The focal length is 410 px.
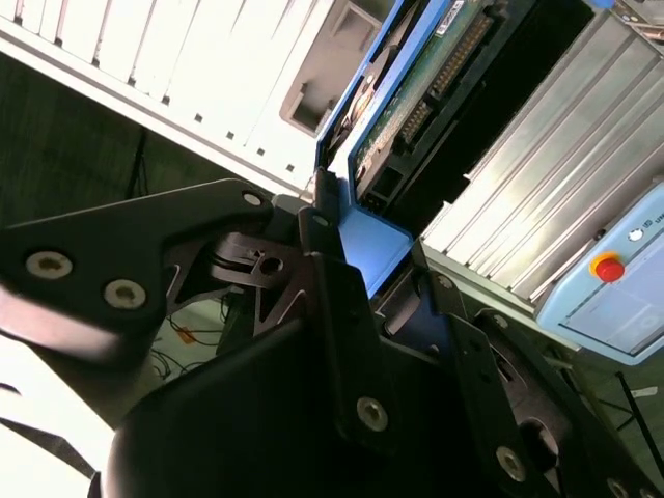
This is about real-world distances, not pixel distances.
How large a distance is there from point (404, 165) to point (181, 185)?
1393mm

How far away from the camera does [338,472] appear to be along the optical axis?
6.1 cm

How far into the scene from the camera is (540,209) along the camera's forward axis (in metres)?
0.524

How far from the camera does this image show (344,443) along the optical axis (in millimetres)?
62

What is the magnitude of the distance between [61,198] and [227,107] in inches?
51.09

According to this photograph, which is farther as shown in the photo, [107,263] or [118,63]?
[118,63]

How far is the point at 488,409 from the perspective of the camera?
3.17 inches

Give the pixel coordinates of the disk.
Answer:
(416, 105)

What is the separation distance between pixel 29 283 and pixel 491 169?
1.664ft

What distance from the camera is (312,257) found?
0.314 ft

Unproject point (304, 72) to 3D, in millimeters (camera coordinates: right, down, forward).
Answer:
(-28, -186, 437)

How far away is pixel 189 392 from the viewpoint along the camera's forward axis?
0.202 ft

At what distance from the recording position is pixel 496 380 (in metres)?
0.090

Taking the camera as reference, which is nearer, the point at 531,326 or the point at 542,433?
the point at 542,433

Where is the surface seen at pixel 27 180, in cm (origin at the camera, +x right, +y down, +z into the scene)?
(-106.3, -23.3, 142.3)

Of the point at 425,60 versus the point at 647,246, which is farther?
the point at 647,246

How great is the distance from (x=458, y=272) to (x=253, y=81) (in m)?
0.365

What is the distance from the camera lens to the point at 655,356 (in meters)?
1.785
